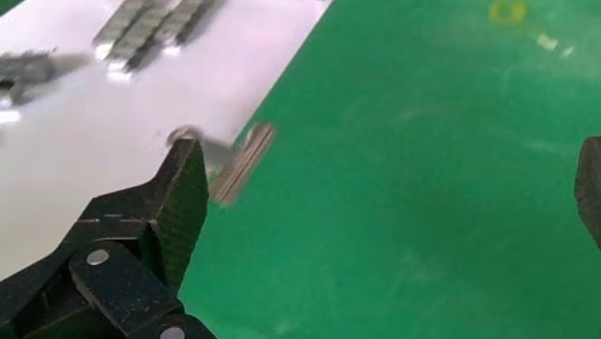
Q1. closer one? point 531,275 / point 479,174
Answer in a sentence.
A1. Checking point 531,275 against point 479,174, the one with less depth is point 531,275.

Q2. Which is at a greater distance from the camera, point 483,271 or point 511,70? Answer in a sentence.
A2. For point 483,271 versus point 511,70, the deeper object is point 511,70.

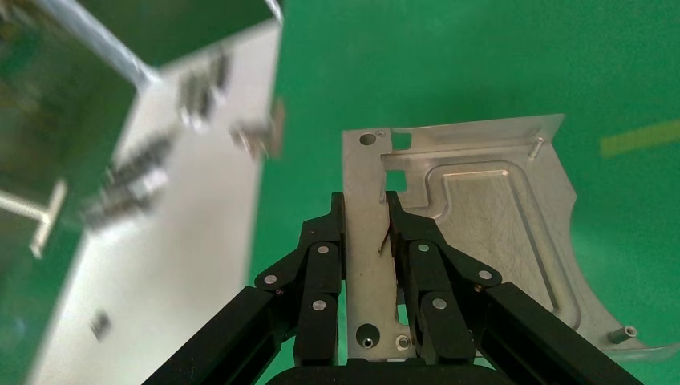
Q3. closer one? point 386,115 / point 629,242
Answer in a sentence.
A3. Checking point 386,115 against point 629,242, the one with less depth is point 629,242.

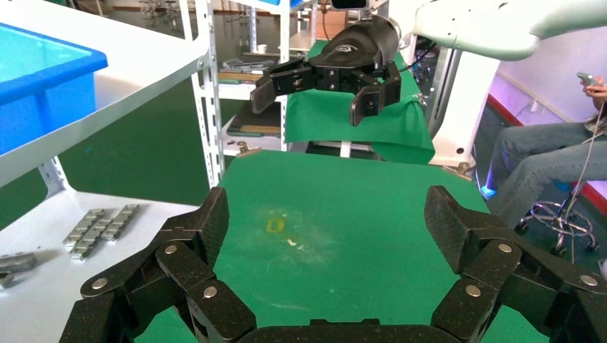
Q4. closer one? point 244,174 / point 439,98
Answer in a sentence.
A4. Checking point 244,174 against point 439,98, the one with less depth is point 244,174.

